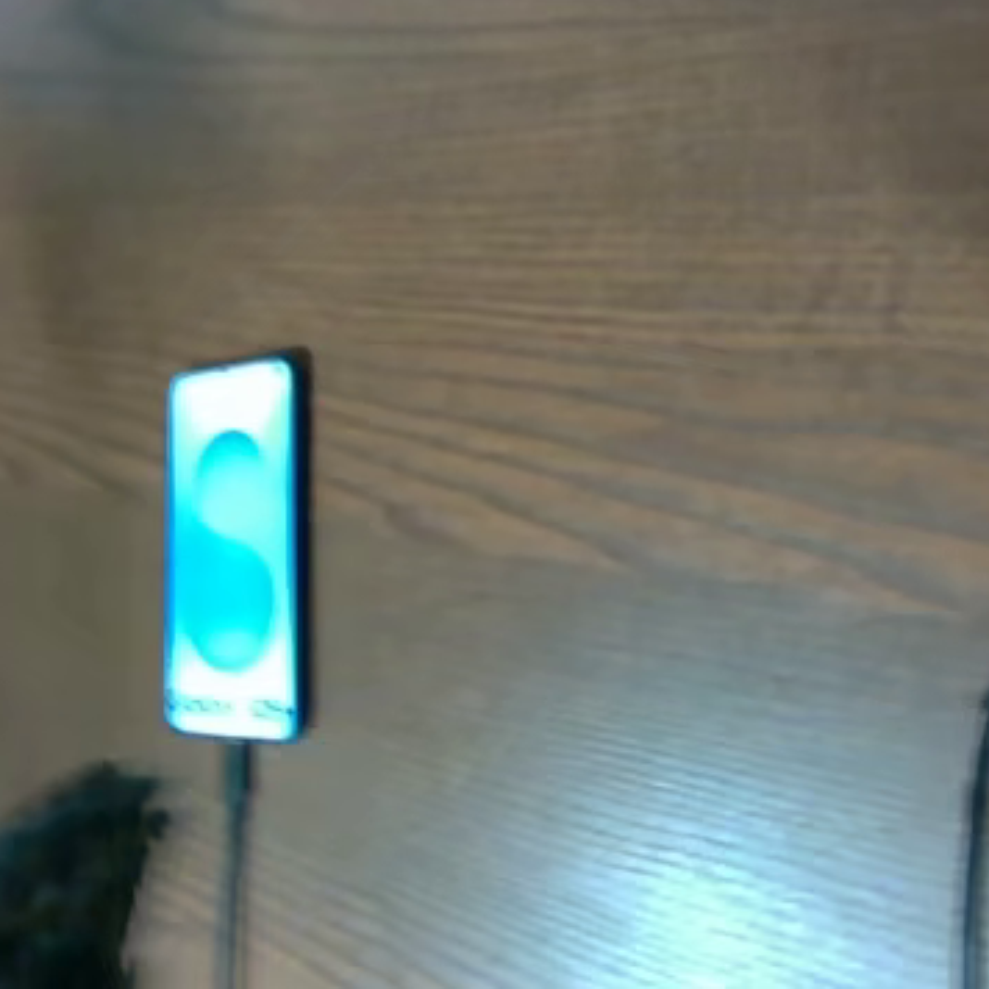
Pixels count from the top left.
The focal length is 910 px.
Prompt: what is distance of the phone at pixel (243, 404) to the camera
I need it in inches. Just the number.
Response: 15.1

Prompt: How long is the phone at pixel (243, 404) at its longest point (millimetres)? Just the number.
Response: 158

